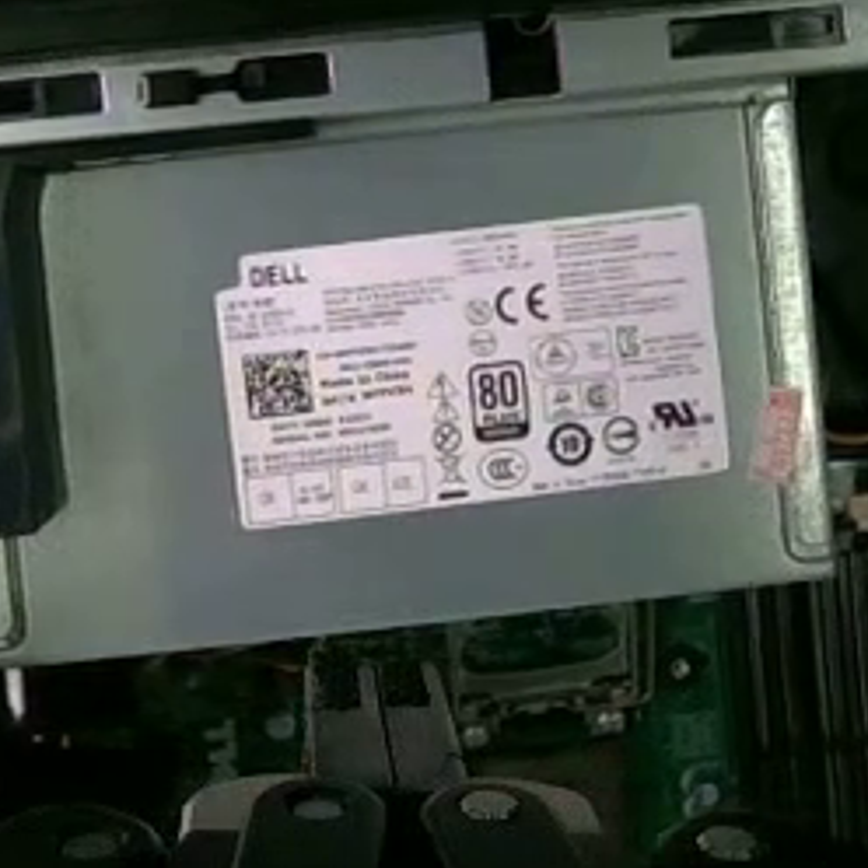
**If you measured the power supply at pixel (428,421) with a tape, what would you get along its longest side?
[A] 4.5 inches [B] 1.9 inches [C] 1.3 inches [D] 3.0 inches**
[A]

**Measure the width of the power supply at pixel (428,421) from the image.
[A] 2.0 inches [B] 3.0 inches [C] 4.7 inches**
[B]

